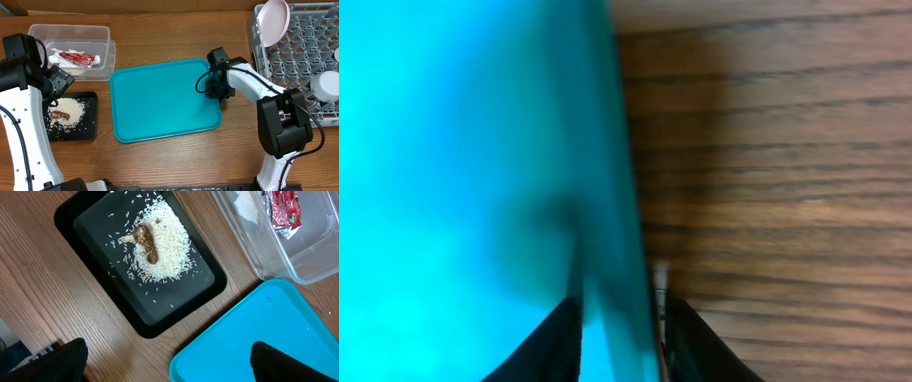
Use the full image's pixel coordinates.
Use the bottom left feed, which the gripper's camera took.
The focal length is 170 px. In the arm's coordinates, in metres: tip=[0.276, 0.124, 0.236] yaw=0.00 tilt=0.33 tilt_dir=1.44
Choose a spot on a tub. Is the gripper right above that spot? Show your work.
Tub: at (275, 265)
Where the gripper would land: (164, 288)
Error right in the picture ≈ 0.181 m
Error up in the picture ≈ 0.046 m
Picture right, in the arm's axes = (cos(yaw), sin(yaw)) = (cos(0.00), sin(0.00)) = (1.000, 0.000)
Picture up, in the arm's axes = (-sin(yaw), cos(yaw)) = (0.000, 1.000)
Move = error right × picture right + error up × picture up = 0.181 × (1.000, 0.000) + 0.046 × (0.000, 1.000) = (0.181, 0.046) m
New position = tip + move = (0.276, 0.124) + (0.181, 0.046) = (0.457, 0.170) m
Length of the move = √(0.181² + 0.046²) = 0.187 m
Lined up (within 0.02 m)? 0.187 ≥ 0.02, so no
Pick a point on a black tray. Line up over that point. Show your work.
Black tray: at (95, 275)
Where the gripper would land: (164, 288)
Error right in the picture ≈ -0.131 m
Error up in the picture ≈ 0.024 m
Picture right, in the arm's axes = (cos(yaw), sin(yaw)) = (cos(0.00), sin(0.00)) = (1.000, 0.000)
Picture up, in the arm's axes = (-sin(yaw), cos(yaw)) = (0.000, 1.000)
Move = error right × picture right + error up × picture up = -0.131 × (1.000, 0.000) + 0.024 × (0.000, 1.000) = (-0.131, 0.024) m
New position = tip + move = (0.276, 0.124) + (-0.131, 0.024) = (0.145, 0.148) m
Length of the move = √((-0.131)² + 0.024²) = 0.133 m
Already lined up (within 0.02 m)? 0.133 ≥ 0.02, so no
